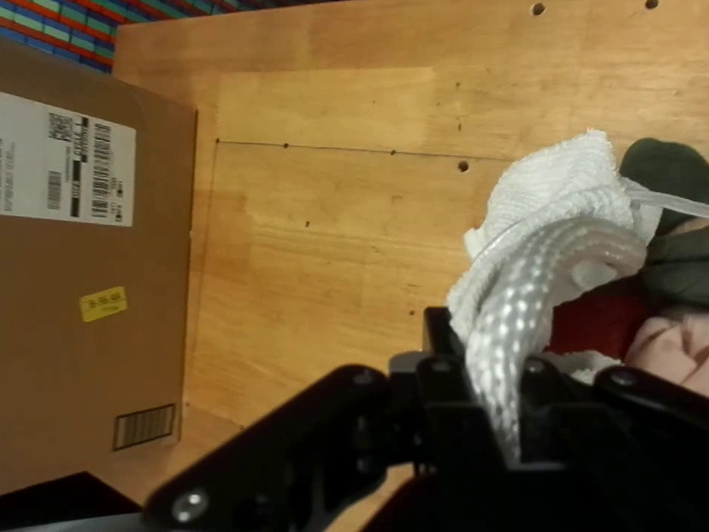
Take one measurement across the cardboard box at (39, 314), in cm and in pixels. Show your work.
Physical span: about 39.1 cm
Opposite edges: (39, 52), (39, 482)
Span in pixels = 482 - 52 = 430 px
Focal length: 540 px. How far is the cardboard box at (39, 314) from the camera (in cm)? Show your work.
Depth = focal length * physical span / span in pixels = 540 * 39.1 / 430 = 49.1 cm
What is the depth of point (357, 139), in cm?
51.4
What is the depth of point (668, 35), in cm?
37.5
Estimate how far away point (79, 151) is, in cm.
51.4
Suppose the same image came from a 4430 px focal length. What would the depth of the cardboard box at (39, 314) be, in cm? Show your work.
Depth = focal length * physical span / span in pixels = 4430 * 39.1 / 430 = 402.8 cm
